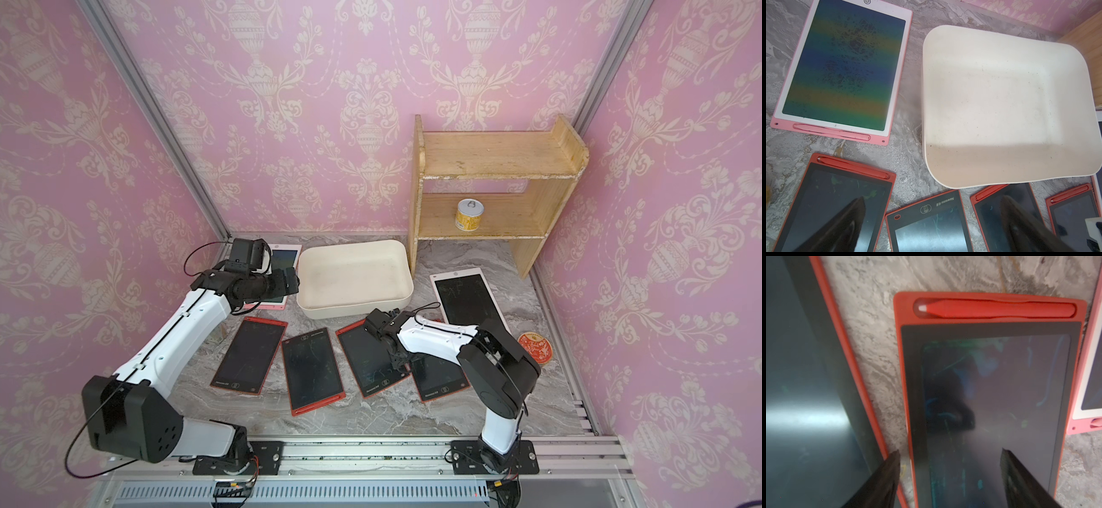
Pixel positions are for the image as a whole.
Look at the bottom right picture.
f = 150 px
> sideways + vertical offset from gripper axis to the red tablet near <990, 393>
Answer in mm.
right 29 millimetres; up 27 millimetres
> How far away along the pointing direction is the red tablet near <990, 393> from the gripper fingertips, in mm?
29 millimetres
